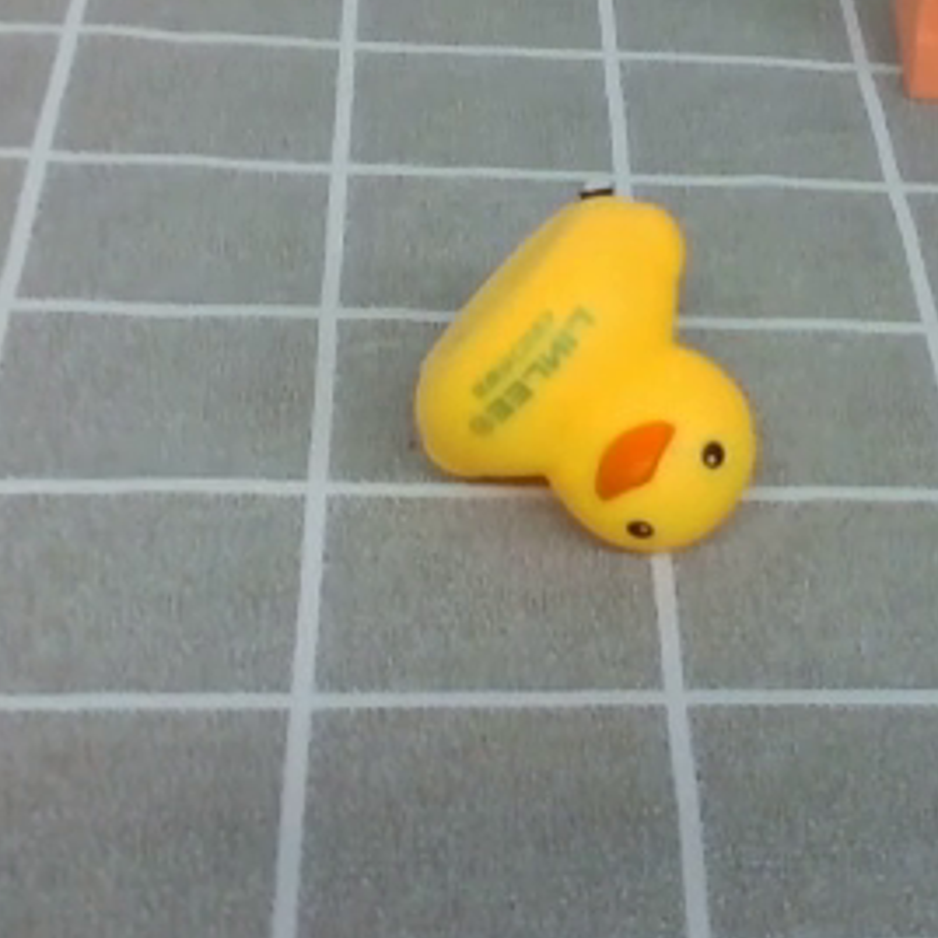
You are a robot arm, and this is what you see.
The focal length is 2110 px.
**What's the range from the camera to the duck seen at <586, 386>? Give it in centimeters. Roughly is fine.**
29 centimeters

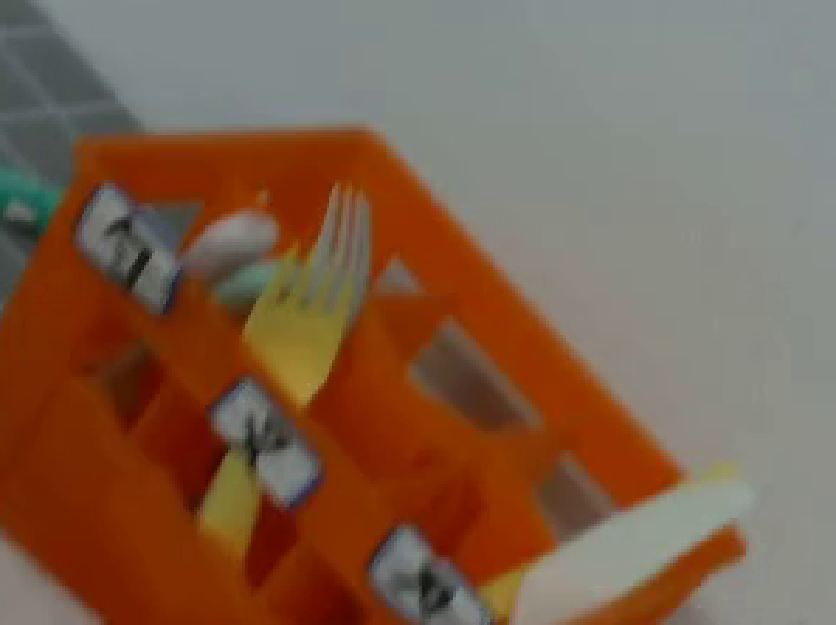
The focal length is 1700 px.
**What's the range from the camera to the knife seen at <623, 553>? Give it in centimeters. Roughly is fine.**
45 centimeters

